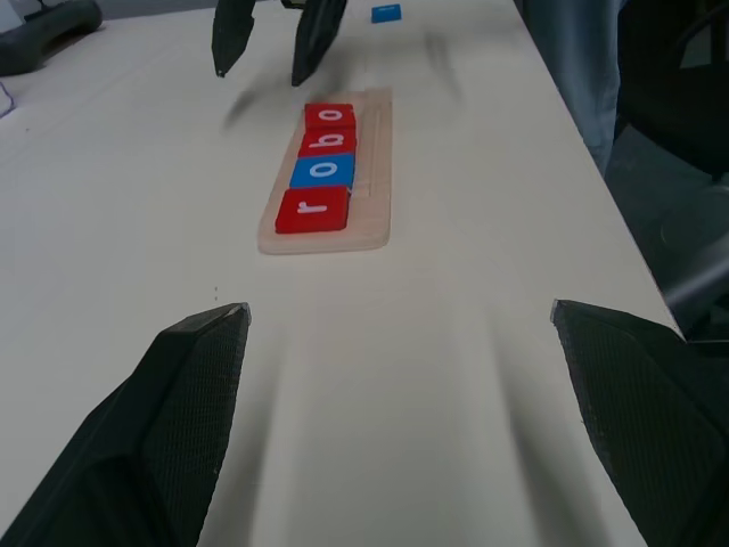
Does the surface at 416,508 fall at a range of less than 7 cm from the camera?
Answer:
no
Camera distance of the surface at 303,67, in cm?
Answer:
approx. 28.3 cm
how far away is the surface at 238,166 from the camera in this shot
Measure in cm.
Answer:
approx. 25.0 cm
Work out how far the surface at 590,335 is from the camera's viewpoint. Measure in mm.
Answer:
approx. 88 mm
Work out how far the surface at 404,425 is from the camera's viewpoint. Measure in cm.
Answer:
approx. 12.7 cm
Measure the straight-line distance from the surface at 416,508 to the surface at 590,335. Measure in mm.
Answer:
approx. 61 mm
